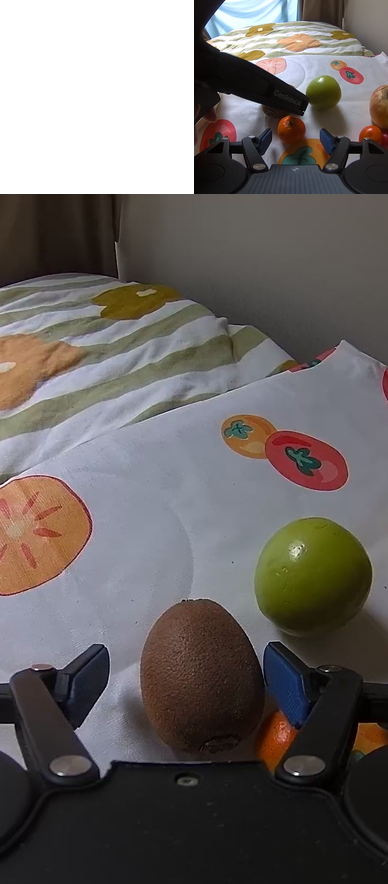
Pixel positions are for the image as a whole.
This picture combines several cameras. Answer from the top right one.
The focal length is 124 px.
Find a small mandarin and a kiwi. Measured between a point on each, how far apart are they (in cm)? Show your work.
Small mandarin: at (291, 126), depth ≈ 15.3 cm
Kiwi: at (271, 112), depth ≈ 17.7 cm
Gap in the image plane ≈ 3.4 cm
Depth gap = 17.7 − 15.3 = 2.4 cm
Total distance = √(gap in the image plane² + depth gap²) = √(3.4² + 2.4²) = 4.2 cm
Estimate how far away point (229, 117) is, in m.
0.20
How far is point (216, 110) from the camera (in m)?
0.21
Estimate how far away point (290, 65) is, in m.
0.29
